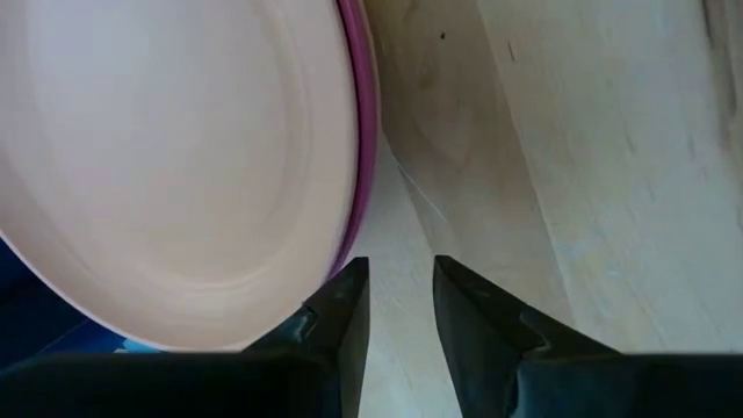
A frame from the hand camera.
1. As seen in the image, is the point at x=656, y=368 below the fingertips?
Yes.
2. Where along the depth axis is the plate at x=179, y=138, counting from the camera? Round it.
0.15 m.
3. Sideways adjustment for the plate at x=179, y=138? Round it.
0.09 m to the left.
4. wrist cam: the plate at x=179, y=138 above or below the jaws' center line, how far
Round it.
0.03 m up.
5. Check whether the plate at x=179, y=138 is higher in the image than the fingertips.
Yes.
